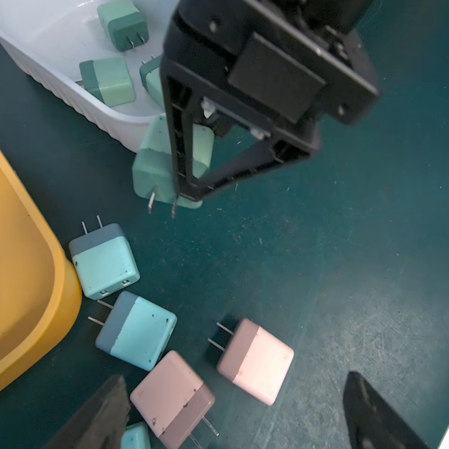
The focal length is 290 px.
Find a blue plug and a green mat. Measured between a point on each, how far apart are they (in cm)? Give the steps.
Blue plug: pixel (103, 261), depth: about 22.0 cm
Green mat: pixel (410, 223), depth: about 28.4 cm
Offset across the image: about 27.1 cm
Depth offset = 28.4 - 22.0 = 6.4 cm
Straight-line distance = sqrt(offset across the image^2 + depth offset^2) = sqrt(27.1^2 + 6.4^2) = 27.8 cm
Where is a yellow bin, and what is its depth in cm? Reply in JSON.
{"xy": [59, 254], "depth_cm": 18.0}
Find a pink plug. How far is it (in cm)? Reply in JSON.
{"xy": [172, 399], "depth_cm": 19.4}
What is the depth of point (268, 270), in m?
0.255
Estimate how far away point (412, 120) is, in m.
0.331
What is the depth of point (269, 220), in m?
0.272
